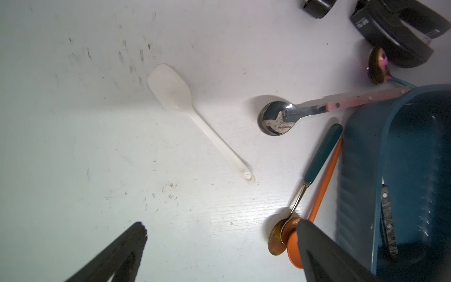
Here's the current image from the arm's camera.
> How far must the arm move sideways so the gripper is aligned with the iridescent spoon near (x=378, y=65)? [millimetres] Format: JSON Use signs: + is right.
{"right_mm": 193}
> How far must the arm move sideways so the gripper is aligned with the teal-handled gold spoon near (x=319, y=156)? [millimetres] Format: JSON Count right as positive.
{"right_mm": 127}
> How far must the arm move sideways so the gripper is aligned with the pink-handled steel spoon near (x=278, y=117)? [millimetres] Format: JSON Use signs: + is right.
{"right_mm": 64}
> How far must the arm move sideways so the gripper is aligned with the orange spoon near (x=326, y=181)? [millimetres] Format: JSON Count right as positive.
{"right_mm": 143}
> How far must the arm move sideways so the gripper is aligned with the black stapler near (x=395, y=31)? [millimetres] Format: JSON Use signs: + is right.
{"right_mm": 197}
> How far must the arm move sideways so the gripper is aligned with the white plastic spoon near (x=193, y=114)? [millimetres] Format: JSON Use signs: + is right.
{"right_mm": -39}
